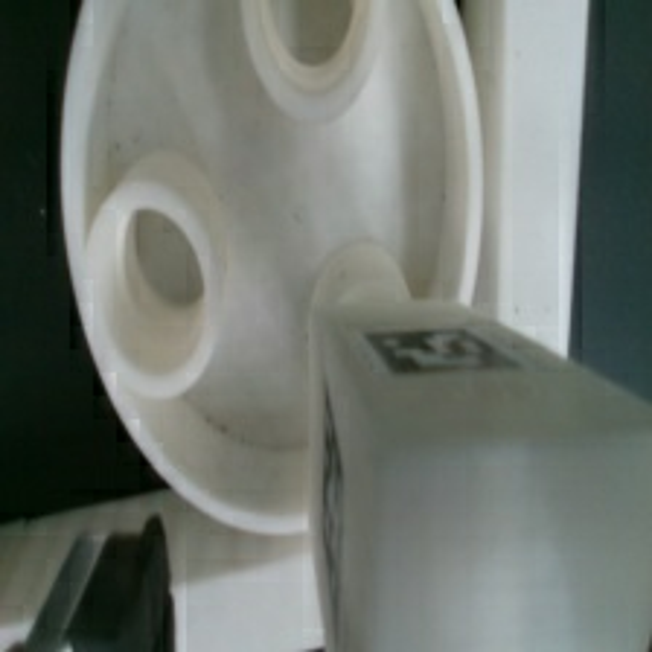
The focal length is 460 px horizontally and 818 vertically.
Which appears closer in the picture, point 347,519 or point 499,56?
point 347,519

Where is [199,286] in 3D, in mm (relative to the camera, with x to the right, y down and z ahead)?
(-40, -6, 138)

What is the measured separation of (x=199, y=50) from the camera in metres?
0.121

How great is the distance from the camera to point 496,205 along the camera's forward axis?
0.116 m

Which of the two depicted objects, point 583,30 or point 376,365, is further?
point 583,30

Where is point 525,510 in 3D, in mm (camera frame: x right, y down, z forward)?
(20, 11, 48)

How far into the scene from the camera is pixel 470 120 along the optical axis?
11.1 cm

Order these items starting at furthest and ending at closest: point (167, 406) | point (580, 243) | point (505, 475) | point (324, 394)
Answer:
point (580, 243), point (167, 406), point (324, 394), point (505, 475)

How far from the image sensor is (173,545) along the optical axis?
0.456 ft

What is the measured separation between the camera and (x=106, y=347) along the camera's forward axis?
0.113m

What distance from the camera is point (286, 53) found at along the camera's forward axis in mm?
119

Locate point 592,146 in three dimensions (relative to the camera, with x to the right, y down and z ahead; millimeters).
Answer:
(83, -31, 146)

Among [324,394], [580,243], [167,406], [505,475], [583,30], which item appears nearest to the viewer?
[505,475]

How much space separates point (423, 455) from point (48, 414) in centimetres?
14.3

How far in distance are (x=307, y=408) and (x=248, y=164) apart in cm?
4.7

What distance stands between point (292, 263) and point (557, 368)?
0.273ft

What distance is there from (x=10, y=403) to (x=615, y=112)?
198 mm

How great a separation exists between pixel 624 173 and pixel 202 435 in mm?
142

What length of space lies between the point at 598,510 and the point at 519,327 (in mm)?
77

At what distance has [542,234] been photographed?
0.117 meters

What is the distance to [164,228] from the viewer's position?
0.134 meters

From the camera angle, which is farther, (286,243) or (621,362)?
(621,362)

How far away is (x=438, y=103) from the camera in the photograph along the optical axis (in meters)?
0.128
